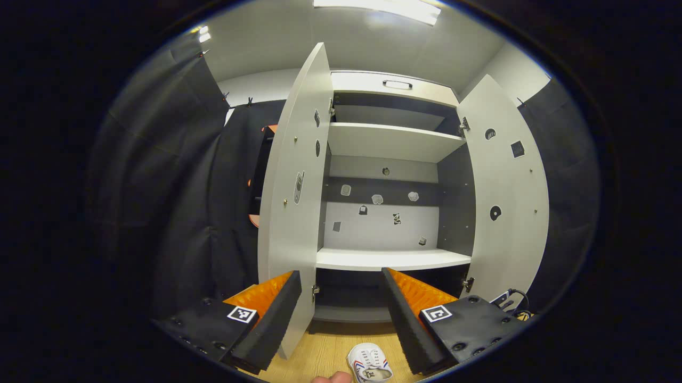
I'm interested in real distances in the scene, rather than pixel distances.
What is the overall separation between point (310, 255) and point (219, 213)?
2.524ft

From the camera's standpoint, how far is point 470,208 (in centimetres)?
41.8

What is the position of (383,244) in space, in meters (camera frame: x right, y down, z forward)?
(0.181, 0.231, 0.656)

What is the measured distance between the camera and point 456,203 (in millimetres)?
507

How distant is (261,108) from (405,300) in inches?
52.07

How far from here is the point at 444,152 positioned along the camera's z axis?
0.56m

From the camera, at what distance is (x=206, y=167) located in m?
0.72

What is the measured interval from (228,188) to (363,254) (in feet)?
2.75

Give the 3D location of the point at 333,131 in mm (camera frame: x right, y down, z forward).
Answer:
(-21, -238, 525)

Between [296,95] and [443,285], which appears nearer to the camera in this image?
[296,95]

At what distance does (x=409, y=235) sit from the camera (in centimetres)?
65.2

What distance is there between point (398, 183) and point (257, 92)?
4.521 ft

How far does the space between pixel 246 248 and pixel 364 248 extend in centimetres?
69.2

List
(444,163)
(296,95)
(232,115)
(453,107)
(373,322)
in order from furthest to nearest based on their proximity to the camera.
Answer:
(232,115) > (444,163) > (453,107) > (373,322) > (296,95)

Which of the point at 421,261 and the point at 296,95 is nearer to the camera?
the point at 296,95

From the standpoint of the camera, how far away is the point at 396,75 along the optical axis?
1.642ft

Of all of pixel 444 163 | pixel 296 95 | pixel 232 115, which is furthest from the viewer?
pixel 232 115

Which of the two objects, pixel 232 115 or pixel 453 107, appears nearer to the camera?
pixel 453 107

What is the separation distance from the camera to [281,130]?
17.6cm

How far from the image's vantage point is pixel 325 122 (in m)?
0.41

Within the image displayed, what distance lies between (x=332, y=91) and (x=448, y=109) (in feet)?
1.44

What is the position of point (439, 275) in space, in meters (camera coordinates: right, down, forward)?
(0.397, 0.367, 0.524)

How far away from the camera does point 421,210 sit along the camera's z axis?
65.9 cm
